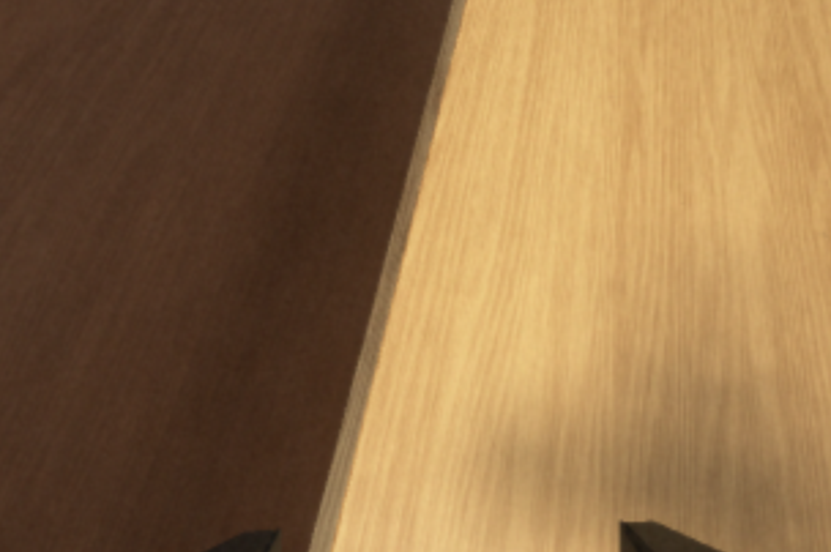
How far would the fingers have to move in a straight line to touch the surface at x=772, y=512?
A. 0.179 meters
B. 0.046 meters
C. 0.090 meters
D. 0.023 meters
A. 0.179 meters
